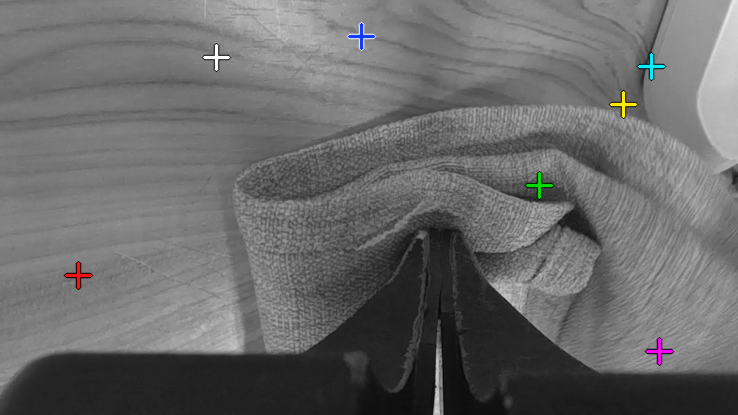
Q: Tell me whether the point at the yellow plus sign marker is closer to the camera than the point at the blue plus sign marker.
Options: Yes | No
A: No
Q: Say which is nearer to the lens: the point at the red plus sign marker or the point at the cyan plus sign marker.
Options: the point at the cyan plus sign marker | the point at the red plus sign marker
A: the point at the red plus sign marker
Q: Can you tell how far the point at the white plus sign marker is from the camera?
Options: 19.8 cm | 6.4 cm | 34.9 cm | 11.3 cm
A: 11.3 cm
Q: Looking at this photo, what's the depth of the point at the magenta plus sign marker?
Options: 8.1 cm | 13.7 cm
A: 13.7 cm
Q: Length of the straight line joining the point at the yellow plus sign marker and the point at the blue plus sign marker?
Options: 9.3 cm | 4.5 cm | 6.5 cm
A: 9.3 cm
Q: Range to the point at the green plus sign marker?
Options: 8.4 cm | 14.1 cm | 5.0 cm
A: 14.1 cm
